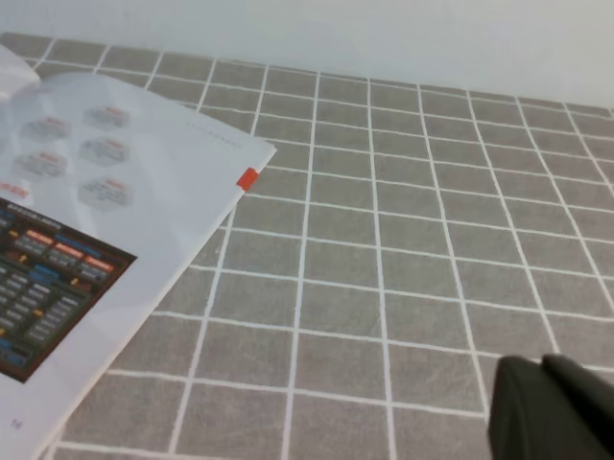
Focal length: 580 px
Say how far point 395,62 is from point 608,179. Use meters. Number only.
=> 0.213
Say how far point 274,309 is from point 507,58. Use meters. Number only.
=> 0.375
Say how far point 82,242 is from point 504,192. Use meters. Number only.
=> 0.302
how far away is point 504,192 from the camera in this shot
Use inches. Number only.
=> 17.5
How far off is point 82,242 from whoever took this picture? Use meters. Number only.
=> 0.330
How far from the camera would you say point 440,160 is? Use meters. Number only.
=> 0.467
